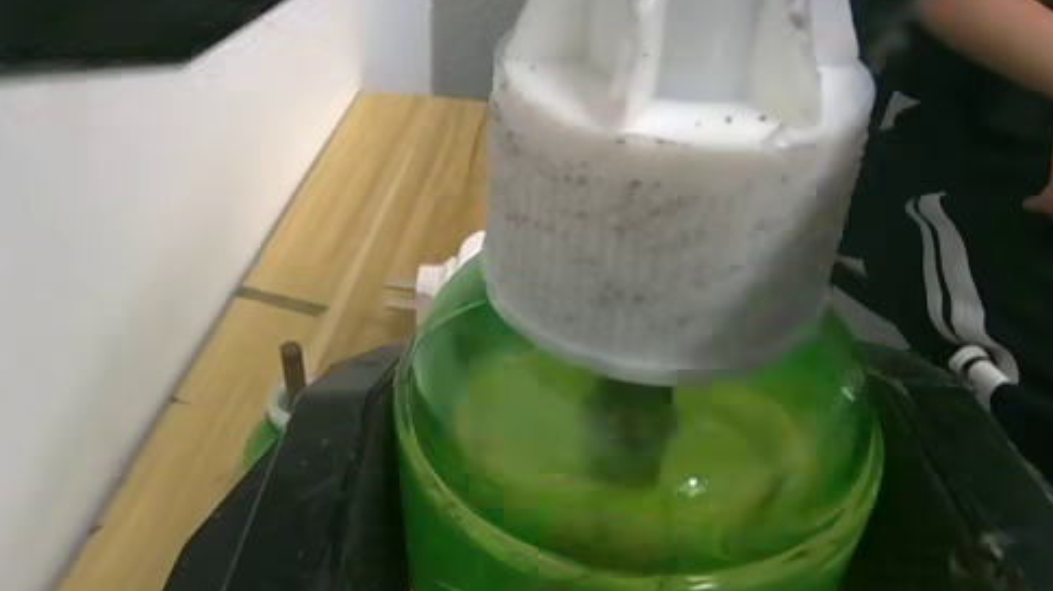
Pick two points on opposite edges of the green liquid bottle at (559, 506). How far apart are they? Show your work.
Physical size ≈ 3.6 cm
Edge pixels: (402, 481), (850, 553)
Size in the image = √((850 − 402)² + (553 − 481)²) = 454 px
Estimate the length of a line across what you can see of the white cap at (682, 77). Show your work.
Physical size ≈ 2.4 cm
Edge pixels: (497, 67), (872, 88)
Size in the image = √((872 − 497)² + (88 − 67)²) = 376 px
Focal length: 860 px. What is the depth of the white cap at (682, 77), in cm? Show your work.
Distance from the camera = focal length × physical size / size in the image = 860 × 2.4 / 376 = 5.5 cm
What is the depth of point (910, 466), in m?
0.066
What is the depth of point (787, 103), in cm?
5.2
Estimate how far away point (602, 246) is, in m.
0.055
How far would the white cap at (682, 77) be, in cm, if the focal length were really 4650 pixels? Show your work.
Distance from the camera = focal length × physical size / size in the image = 4650 × 2.4 / 376 = 29.7 cm
